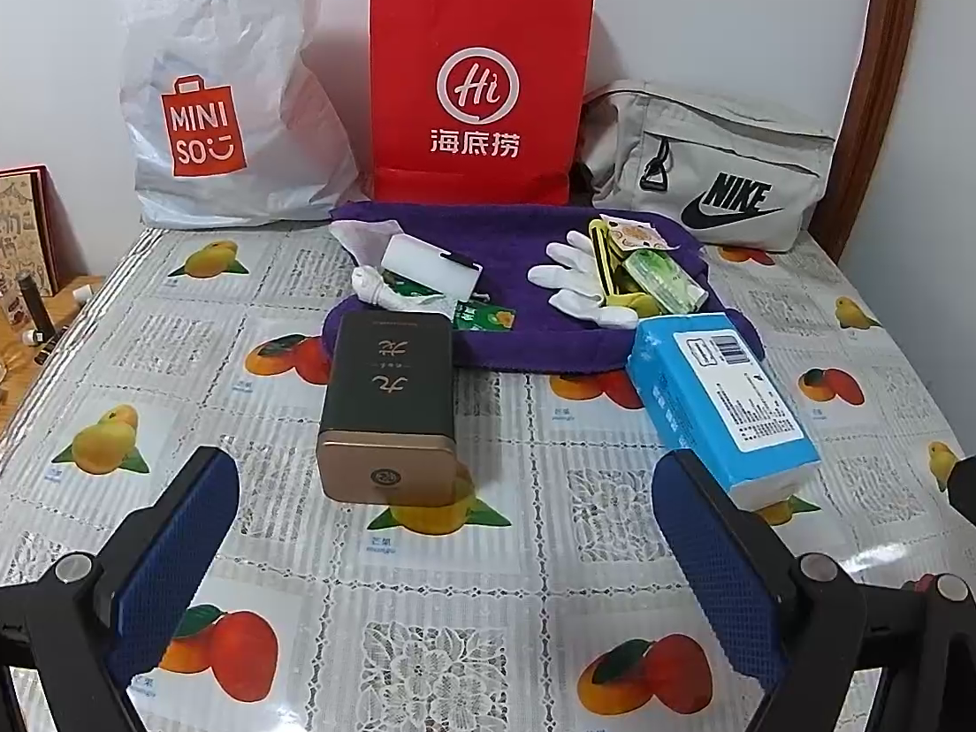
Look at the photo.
width of the dark tin - 0.080 m
deeper of the blue tissue pack and the grey Nike pouch - the grey Nike pouch
distant one of the table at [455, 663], the white sponge block - the white sponge block
which farther the dark tin vs the white Miniso bag at [225, 80] - the white Miniso bag
